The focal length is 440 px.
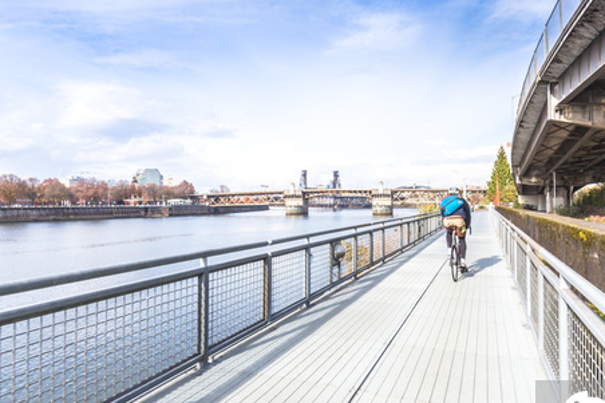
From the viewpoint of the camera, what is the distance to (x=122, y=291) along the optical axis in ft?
10.7

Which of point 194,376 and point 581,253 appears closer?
point 194,376

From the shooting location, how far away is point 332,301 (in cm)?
663

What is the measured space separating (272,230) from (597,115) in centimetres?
3286

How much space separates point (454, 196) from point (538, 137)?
13553mm

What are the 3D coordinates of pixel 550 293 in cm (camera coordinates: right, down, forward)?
(213, 80, 367)

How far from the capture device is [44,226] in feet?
210

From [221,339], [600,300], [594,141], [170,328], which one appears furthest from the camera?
[594,141]

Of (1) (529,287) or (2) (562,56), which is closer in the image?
(1) (529,287)

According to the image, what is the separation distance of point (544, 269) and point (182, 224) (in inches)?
2572

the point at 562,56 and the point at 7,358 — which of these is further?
the point at 562,56

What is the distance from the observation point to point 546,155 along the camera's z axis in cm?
2648

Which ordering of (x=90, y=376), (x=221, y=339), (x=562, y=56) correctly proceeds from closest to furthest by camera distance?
1. (x=221, y=339)
2. (x=90, y=376)
3. (x=562, y=56)

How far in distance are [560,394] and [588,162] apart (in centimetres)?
3476

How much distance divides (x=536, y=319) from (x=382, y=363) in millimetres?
1895

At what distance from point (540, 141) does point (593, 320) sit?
812 inches

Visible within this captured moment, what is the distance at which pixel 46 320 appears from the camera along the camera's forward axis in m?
9.13

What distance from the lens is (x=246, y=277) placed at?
16.2 ft

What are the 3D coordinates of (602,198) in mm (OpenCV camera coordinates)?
(20206, -136, 28924)

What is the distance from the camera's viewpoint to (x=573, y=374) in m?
2.79

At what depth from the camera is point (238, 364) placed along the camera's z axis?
162 inches

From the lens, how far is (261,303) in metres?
5.32

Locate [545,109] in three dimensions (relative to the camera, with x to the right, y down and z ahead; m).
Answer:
(9.70, -3.64, 17.44)
